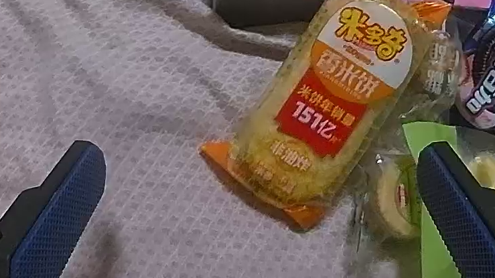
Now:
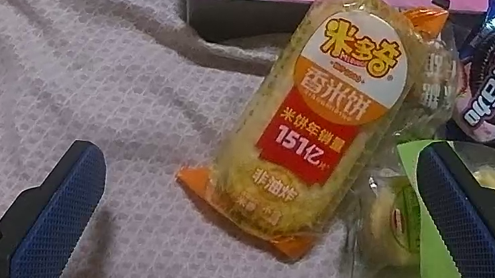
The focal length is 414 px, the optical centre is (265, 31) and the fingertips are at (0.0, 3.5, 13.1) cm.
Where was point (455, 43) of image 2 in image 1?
[459, 35]
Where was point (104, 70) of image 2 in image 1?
[136, 51]
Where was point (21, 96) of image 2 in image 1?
[59, 72]
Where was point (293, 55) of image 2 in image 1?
[310, 40]
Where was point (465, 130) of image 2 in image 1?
[466, 117]
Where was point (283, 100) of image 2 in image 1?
[300, 79]
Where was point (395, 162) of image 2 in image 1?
[400, 143]
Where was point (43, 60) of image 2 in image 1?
[79, 40]
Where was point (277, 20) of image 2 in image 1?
[296, 10]
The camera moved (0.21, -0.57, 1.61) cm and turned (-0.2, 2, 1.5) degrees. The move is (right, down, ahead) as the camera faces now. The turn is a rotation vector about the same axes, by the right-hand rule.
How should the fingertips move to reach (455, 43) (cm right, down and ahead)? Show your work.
Match in image 1: (459, 35)
Lens distortion: too large to triangulate
Depth: about 17.0 cm
Right of the camera: about 8.4 cm
Down from the camera: about 0.5 cm
From the fingertips = (right, down, depth) - fingertips = (8.4, 0.5, 17.0) - (0.0, 3.5, 13.1) = (8.4, -3.0, 3.9) cm
Between the fingers? no
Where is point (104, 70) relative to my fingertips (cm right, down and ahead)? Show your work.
Match in image 1: (136, 51)
Lens distortion: too large to triangulate
Depth: about 15.2 cm
Right of the camera: about -6.2 cm
Down from the camera: about 1.5 cm
From the fingertips = (right, down, depth) - fingertips = (-6.2, 1.5, 15.2) - (0.0, 3.5, 13.1) = (-6.2, -2.0, 2.1) cm
Between the fingers? no
